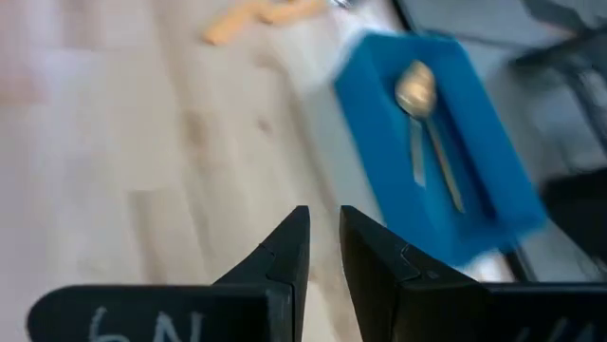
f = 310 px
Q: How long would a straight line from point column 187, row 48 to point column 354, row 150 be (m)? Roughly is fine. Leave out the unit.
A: 0.20
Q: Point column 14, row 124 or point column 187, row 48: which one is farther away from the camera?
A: point column 187, row 48
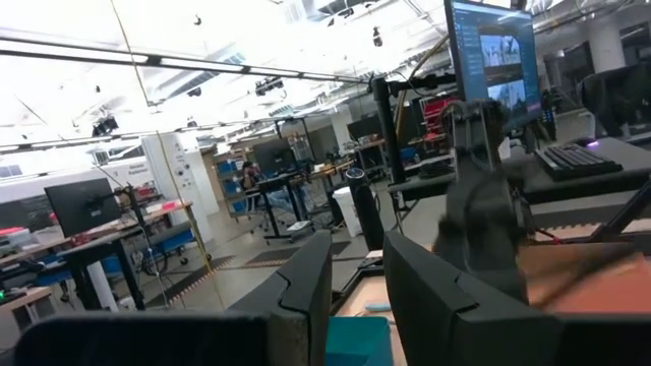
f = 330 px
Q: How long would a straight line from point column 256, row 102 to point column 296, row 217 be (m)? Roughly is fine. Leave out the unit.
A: 2.33
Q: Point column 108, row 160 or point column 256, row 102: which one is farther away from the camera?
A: point column 256, row 102
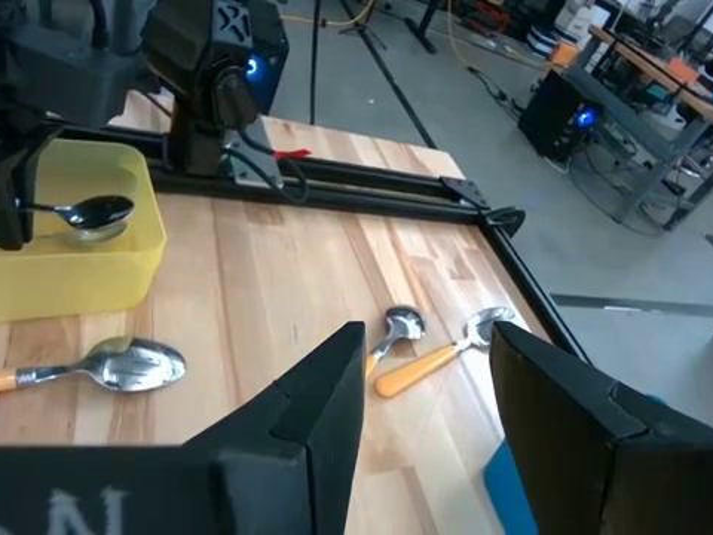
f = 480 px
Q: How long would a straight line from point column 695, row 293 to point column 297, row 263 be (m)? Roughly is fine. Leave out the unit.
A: 3.04
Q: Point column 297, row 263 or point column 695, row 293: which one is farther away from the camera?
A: point column 695, row 293
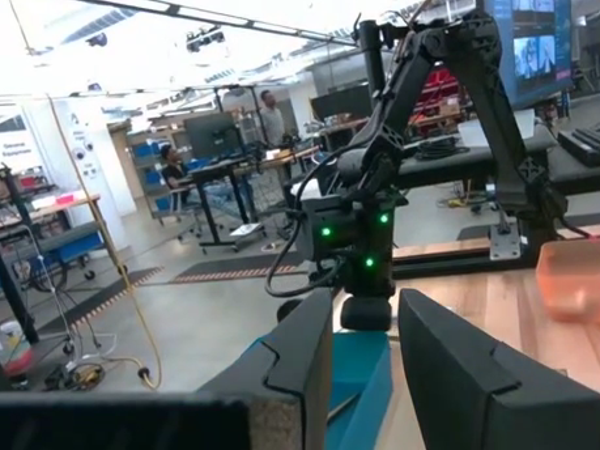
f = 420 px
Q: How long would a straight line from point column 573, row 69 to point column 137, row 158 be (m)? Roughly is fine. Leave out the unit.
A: 5.52
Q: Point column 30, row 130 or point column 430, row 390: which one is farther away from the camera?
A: point column 30, row 130
